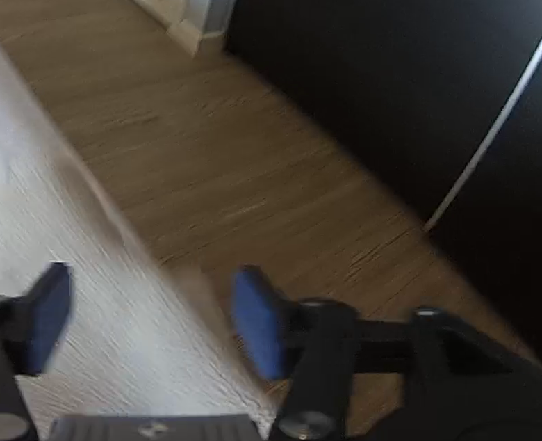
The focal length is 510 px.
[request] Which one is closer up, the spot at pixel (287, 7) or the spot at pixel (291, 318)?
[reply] spot at pixel (291, 318)
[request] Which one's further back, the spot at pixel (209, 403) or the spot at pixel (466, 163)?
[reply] spot at pixel (466, 163)
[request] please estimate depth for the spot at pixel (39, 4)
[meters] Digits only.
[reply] 1.58
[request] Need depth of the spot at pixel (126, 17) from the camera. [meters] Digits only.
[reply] 1.67
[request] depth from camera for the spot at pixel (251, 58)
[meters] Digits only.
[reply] 1.56
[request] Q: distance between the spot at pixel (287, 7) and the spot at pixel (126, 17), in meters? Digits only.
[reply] 0.63
